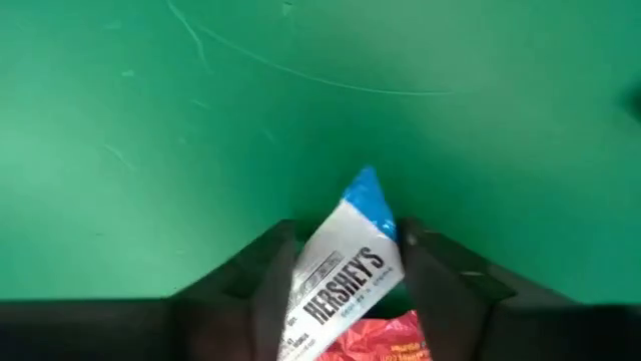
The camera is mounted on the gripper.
gripper-frame offset to the shiny red packet?
a) right: 0.9 cm / up: 3.2 cm / back: 1.4 cm
b) right: 0.9 cm / down: 3.2 cm / back: 1.4 cm
b
